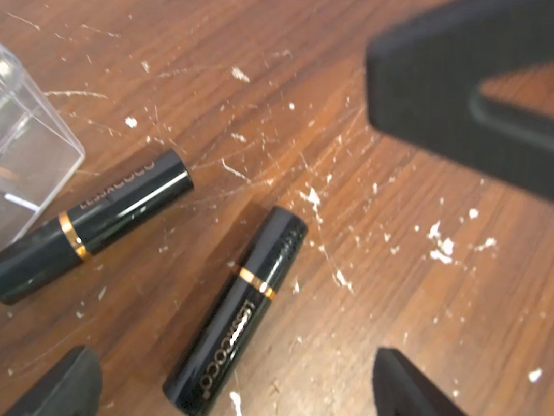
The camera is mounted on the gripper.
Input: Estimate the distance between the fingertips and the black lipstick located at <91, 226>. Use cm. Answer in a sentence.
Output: The black lipstick located at <91, 226> is 7.0 centimeters away.
